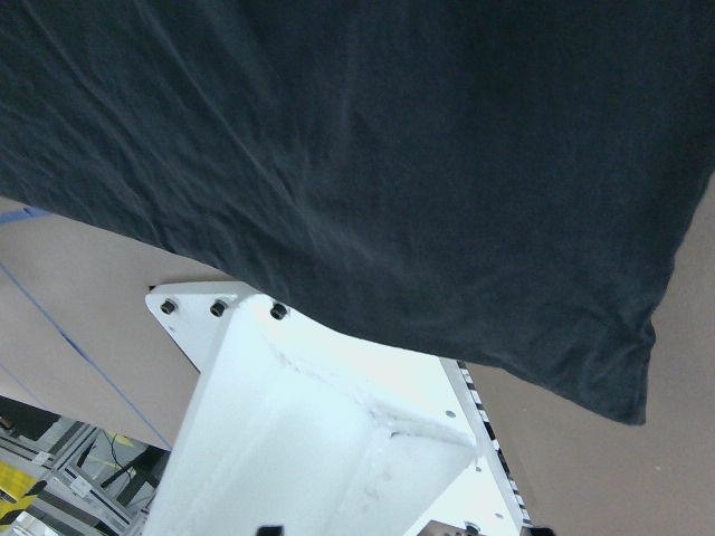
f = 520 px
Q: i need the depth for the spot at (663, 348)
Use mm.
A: 231 mm
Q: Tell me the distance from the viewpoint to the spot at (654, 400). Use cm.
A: 25.3 cm
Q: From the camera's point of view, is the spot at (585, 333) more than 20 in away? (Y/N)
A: N
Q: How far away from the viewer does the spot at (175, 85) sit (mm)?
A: 257 mm
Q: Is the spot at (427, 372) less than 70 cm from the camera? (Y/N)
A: Y
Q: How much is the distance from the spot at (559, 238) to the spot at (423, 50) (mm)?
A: 92 mm
